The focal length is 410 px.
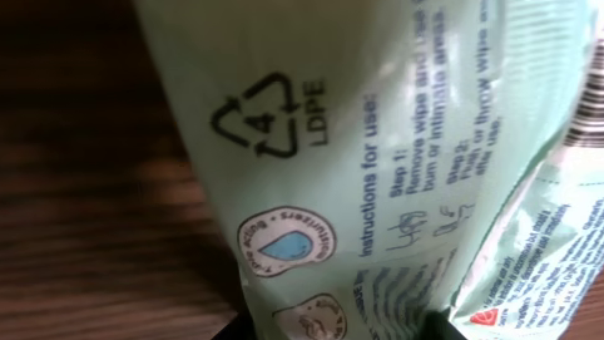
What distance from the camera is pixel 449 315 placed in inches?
3.40

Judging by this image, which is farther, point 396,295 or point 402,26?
point 396,295

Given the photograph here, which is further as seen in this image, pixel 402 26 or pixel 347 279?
pixel 347 279

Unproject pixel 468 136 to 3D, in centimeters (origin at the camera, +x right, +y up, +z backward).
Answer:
(2.5, 0.5, -5.8)

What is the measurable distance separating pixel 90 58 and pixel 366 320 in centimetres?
6.5

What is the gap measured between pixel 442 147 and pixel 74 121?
56 mm

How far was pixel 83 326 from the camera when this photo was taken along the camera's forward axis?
0.090 metres

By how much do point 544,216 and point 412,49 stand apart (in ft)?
0.162

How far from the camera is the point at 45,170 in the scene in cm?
6.9

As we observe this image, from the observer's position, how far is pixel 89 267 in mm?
81

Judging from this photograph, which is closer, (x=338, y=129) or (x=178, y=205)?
(x=338, y=129)

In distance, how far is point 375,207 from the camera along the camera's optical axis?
0.062 m

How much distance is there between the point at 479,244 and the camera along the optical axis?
77mm

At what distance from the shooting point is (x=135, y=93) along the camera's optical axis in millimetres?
65

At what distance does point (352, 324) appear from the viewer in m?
0.079

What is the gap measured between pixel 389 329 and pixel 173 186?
5.1 cm

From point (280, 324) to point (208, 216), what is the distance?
25 millimetres

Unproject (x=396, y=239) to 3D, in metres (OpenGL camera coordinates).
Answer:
(0.016, -0.012, -0.067)

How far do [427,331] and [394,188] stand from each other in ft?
0.138

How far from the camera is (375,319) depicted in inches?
3.11

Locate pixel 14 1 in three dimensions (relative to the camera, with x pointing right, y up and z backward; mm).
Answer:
(-37, 21, -56)
